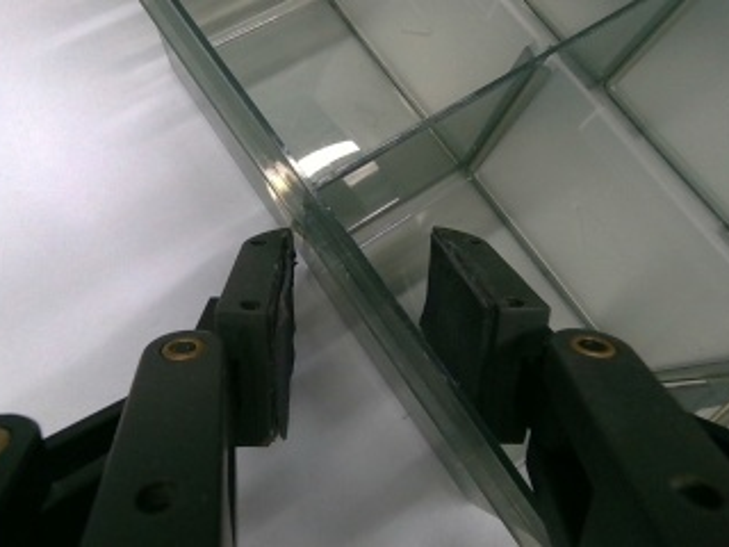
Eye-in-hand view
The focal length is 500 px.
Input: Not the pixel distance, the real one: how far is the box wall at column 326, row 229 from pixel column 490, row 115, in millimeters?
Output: 45 millimeters.
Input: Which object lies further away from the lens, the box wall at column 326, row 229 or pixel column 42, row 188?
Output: Pixel column 42, row 188.
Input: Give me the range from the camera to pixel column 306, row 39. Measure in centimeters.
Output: 12.9 centimeters.
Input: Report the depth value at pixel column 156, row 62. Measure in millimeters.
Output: 122 millimeters.
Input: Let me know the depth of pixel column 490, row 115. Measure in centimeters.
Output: 9.6 centimeters.
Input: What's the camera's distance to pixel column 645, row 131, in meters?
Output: 0.134 meters.
